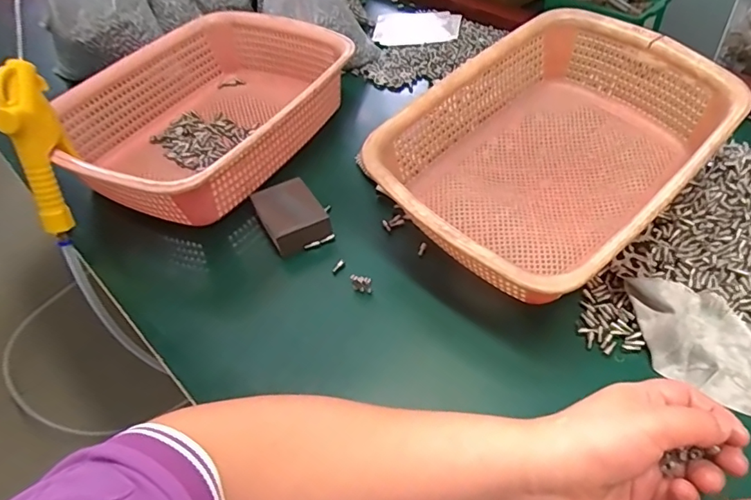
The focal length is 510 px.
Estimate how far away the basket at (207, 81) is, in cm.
54.6
